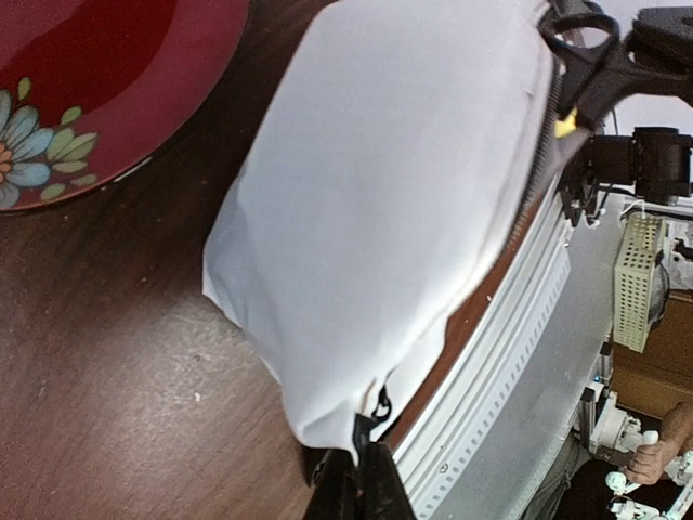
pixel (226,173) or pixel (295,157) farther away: pixel (226,173)
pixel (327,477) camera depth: 73 mm
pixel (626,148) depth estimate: 329 mm
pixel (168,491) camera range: 141 mm
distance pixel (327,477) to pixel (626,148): 451 mm
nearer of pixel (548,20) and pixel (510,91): pixel (510,91)
